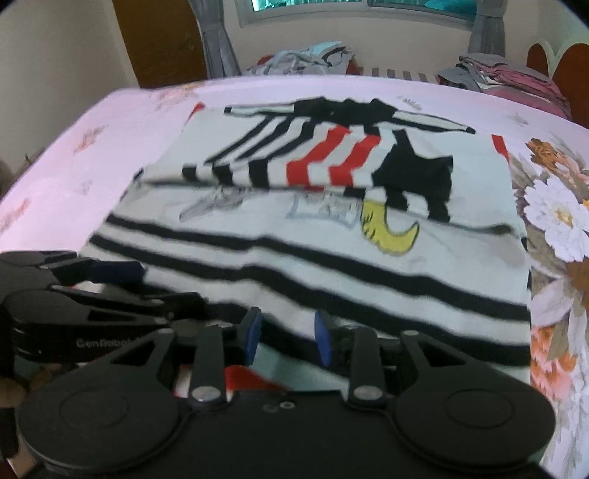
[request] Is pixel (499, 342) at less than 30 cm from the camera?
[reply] Yes.
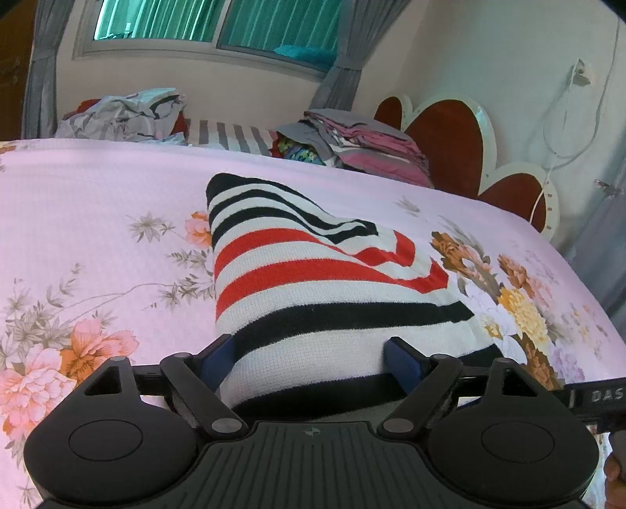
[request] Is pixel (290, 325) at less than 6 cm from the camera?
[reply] No.
